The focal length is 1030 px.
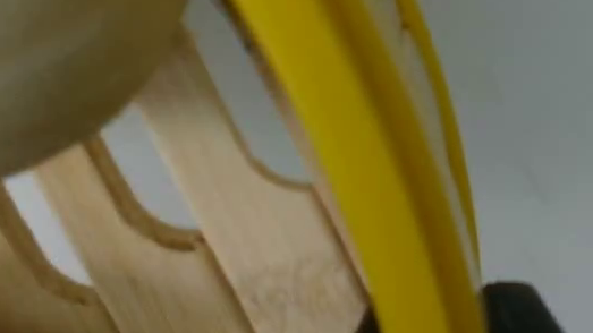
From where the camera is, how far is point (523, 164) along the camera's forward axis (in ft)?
0.953

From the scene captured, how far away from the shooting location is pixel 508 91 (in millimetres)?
288

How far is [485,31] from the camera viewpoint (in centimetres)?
28.7

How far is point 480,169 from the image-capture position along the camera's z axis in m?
0.292

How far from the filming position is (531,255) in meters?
0.294

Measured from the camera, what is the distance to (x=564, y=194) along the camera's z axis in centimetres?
29.1

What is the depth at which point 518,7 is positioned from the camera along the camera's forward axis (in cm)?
28.5

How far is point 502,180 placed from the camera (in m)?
0.292

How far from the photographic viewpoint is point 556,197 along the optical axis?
0.291m
